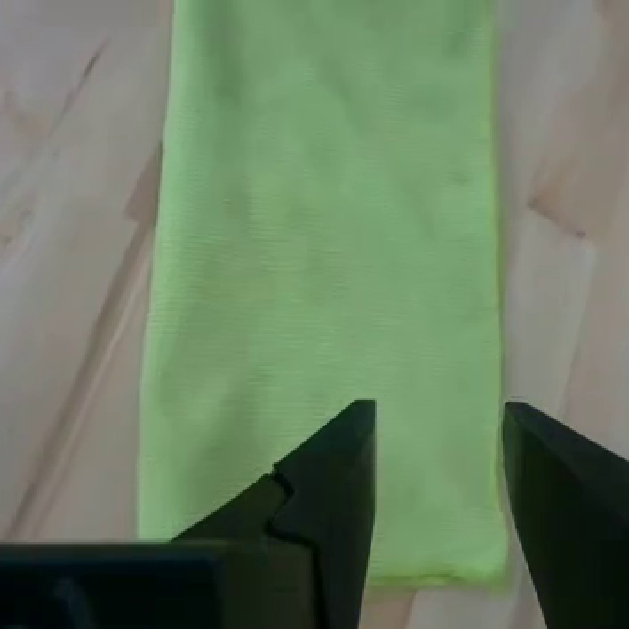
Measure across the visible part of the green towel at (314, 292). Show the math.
True size ≈ 14.2 cm
Endpoints: (153, 292), (498, 292)
Size in pixels = 498 - 153 = 345 px
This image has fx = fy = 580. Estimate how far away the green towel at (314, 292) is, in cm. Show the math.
Depth = focal length · true size / size in pixels = 580 · 14.2 / 345 = 23.9 cm
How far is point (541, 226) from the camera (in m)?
0.268
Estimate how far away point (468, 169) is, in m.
0.261
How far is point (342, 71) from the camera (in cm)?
24.9
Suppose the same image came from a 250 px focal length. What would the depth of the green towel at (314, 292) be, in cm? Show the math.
Depth = focal length · true size / size in pixels = 250 · 14.2 / 345 = 10.3 cm
